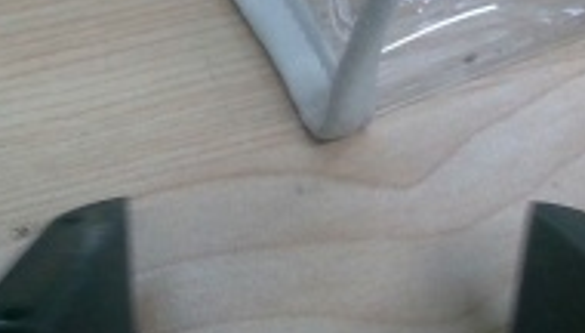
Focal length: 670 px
[INFO] distance from camera to the spot at x=96, y=35: 14 centimetres
[INFO] distance from camera to the spot at x=32, y=183: 12 centimetres
[INFO] distance from camera to the spot at x=484, y=50: 14 centimetres
